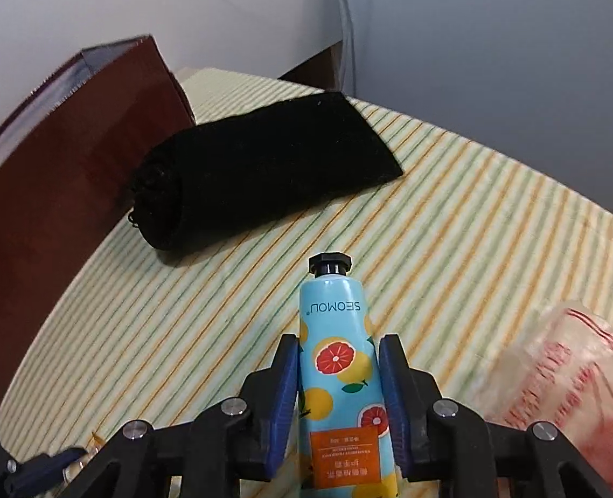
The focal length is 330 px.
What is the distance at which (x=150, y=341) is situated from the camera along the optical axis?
6.74 inches

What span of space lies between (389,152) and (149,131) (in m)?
0.179

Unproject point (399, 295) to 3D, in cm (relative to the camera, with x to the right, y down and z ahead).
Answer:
(4.6, 2.3, 15.9)

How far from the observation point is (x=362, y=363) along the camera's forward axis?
0.105 meters

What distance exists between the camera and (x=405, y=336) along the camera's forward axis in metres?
0.148

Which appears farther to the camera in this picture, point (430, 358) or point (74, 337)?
point (74, 337)

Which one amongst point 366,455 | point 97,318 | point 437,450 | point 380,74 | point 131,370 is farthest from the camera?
point 380,74

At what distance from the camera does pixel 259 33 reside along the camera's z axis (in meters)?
0.453

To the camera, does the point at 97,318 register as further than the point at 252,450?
Yes

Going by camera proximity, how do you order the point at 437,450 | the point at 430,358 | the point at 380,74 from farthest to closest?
the point at 380,74 > the point at 430,358 > the point at 437,450

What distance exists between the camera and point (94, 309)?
0.191 m

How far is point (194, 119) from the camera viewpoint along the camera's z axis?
269 millimetres

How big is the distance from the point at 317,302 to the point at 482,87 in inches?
20.80

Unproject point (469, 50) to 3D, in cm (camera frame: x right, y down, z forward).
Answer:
(25.3, -32.5, 41.7)

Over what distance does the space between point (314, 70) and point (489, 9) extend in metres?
0.389

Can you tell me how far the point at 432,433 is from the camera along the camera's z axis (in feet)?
0.223

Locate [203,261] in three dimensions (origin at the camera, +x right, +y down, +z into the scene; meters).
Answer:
(-0.062, 0.007, 0.192)

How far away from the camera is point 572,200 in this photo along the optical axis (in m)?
0.166

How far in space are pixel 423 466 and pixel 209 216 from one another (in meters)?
0.172

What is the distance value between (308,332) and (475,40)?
0.526 meters

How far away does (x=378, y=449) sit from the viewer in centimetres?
8.8

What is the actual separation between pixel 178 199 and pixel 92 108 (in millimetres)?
95

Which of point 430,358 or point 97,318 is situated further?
point 97,318
